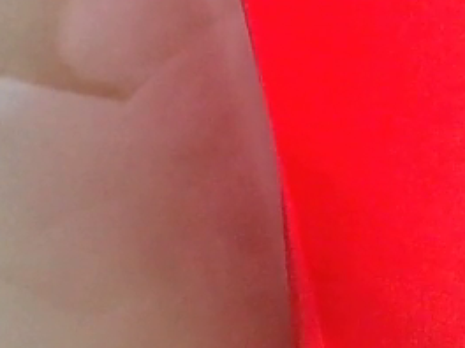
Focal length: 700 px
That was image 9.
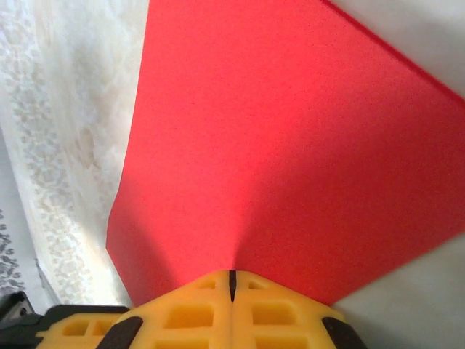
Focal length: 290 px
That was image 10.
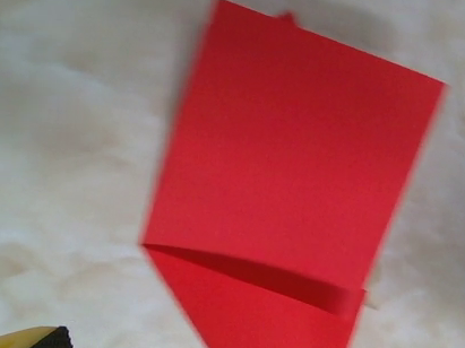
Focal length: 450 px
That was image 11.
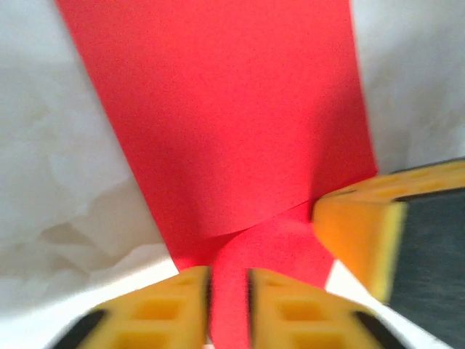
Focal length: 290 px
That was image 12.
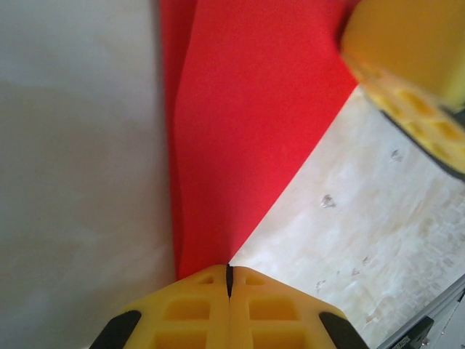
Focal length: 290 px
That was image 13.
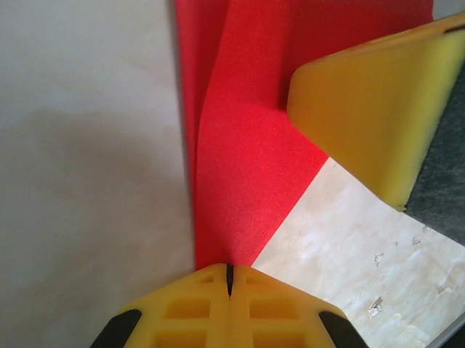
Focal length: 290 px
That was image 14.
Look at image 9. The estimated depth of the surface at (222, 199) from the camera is 10.2 centimetres.
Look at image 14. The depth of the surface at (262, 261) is 10.3 centimetres.
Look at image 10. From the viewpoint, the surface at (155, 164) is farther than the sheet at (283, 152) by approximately 4.8 centimetres.
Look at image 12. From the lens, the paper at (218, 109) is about 10.0 centimetres away.
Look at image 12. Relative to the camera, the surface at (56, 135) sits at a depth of 8.4 centimetres.
